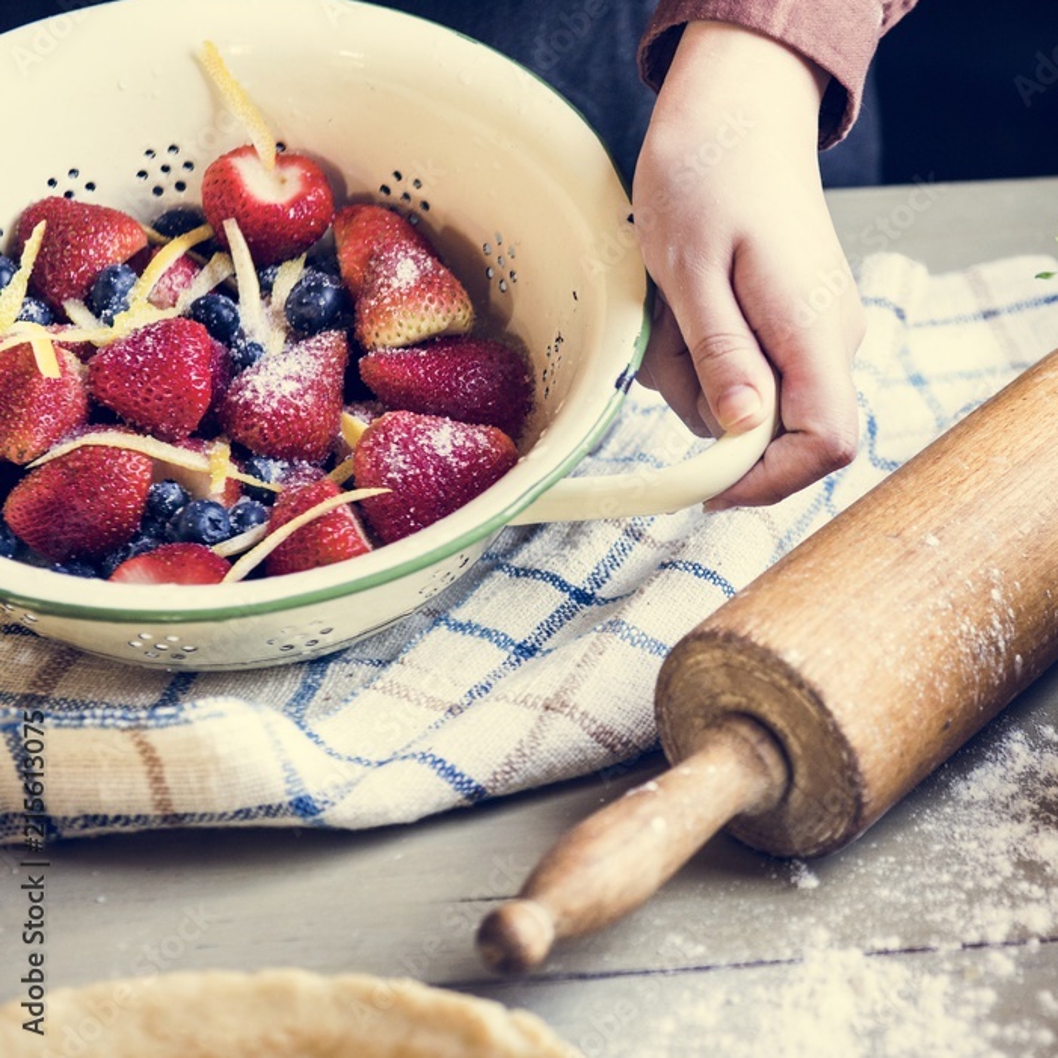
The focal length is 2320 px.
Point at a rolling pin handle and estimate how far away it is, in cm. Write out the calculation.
Pixel: (634, 845)
Edges: (483, 960), (773, 740)
Span in pixels = sqrt((773 - 483)^2 + (960 - 740)^2) = 364 px
Physical span: about 9.1 cm
Distance from the camera = focal length * physical span / span in pixels = 2320 * 9.1 / 364 = 58.0 cm
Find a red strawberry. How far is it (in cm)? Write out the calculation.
Pixel: (456, 381)
Edges: (358, 367), (533, 390)
Span in pixels = sqrt((533 - 358)^2 + (390 - 367)^2) = 177 px
Physical span: about 5.5 cm
Distance from the camera = focal length * physical span / span in pixels = 2320 * 5.5 / 177 = 72.1 cm
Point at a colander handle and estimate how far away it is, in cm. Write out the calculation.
Pixel: (654, 483)
Edges: (512, 522), (775, 435)
Span in pixels = sqrt((775 - 512)^2 + (522 - 435)^2) = 277 px
Physical span: about 7.8 cm
Distance from the camera = focal length * physical span / span in pixels = 2320 * 7.8 / 277 = 65.3 cm
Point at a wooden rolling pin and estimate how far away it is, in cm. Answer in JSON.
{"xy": [894, 636], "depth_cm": 63.1}
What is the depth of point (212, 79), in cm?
77.7
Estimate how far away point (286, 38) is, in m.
0.78
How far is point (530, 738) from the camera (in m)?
0.67
